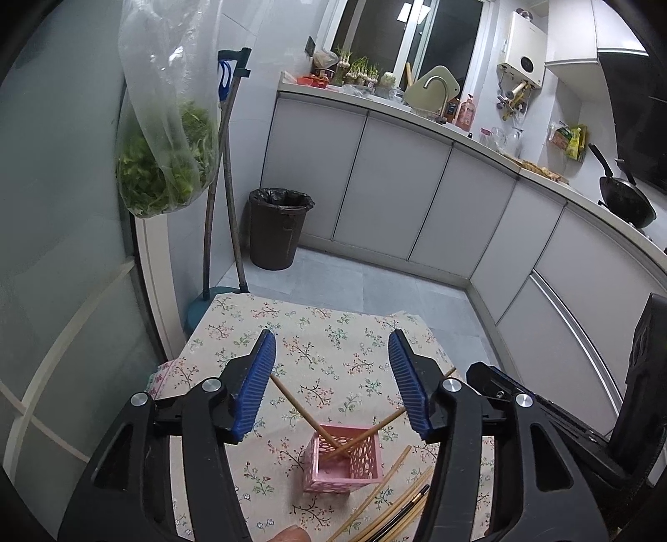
Input: Give the depth of the floral tablecloth at pixel (325,346) relative to the camera. Answer in centimetres.
Output: It's about 48.4 centimeters away.
Input: The dark bin at pixel (277,227) — depth in centimetres?
Output: I'd estimate 99.6 centimeters.
Input: How far is the pink perforated holder at pixel (344,462) from where the picture was taken in centimetres?
Output: I'd say 30.4 centimeters.
Input: How much more remote from the camera is point (371,89) than point (422,479) in centimetres?
Output: Looks like 103.8 centimeters.
Input: Could you work out the distance between point (346,111) and the dark bin at pixel (277,227) in centimetres?
Output: I get 58.6 centimeters.
Input: What's the depth of point (441,204) in this frame in centimetres?
Output: 113.8 centimeters from the camera.
